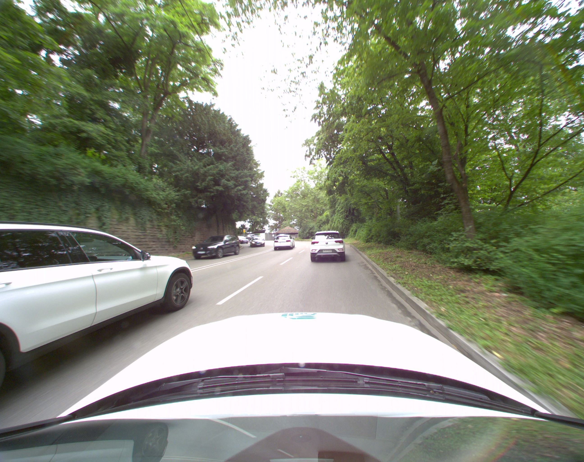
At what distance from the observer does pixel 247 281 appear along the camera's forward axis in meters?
6.79

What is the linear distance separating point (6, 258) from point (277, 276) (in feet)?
19.7

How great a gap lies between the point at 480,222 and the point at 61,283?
824 centimetres

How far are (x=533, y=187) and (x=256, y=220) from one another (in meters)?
52.7

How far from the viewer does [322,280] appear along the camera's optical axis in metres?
6.76

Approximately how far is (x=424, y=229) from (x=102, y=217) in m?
15.2

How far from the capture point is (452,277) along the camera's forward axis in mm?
5393

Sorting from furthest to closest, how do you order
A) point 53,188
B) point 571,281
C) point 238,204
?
point 238,204, point 53,188, point 571,281

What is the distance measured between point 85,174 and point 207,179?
7249mm

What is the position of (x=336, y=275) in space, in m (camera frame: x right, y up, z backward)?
(1.40, -1.55, -7.57)

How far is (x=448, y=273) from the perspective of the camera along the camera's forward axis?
230 inches

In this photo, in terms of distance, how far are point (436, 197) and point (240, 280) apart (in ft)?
32.6

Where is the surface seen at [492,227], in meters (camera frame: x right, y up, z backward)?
(5.01, 0.05, -5.59)

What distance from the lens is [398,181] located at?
14.7 meters

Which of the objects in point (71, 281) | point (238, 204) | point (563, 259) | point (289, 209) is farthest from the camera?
point (289, 209)

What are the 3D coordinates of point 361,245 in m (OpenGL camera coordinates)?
(5.35, -1.29, -17.92)

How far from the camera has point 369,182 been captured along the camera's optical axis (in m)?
21.2

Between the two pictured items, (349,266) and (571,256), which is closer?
(571,256)

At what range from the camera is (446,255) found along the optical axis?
6.45 m

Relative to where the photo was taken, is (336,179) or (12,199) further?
(336,179)

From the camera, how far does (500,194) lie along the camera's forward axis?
8.29 meters

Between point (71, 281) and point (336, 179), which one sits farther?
point (336, 179)

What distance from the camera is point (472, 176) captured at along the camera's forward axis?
782 cm
